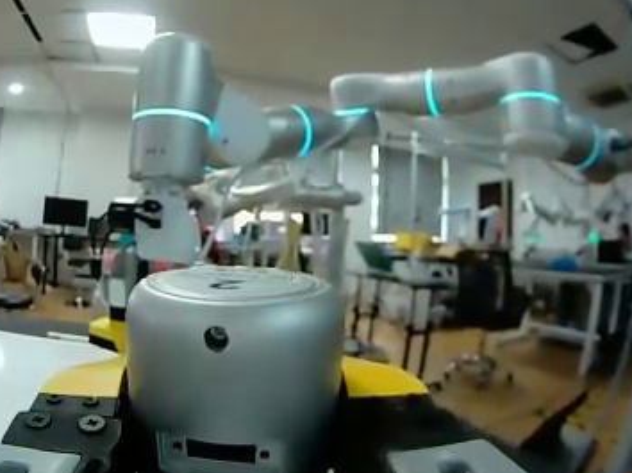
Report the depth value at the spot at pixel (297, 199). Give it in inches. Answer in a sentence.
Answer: The spot at pixel (297, 199) appears at a camera distance of 80.3in.
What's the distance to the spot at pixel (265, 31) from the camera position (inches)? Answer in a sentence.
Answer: The spot at pixel (265, 31) appears at a camera distance of 113.8in.
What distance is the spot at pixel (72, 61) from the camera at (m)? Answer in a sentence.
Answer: From the viewpoint of this photo, the spot at pixel (72, 61) is 2.991m away.
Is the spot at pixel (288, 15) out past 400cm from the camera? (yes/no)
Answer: no
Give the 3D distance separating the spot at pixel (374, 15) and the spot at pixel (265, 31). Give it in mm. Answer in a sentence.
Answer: The 3D distance between the spot at pixel (374, 15) and the spot at pixel (265, 31) comes to 956mm.
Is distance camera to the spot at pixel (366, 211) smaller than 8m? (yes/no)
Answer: yes
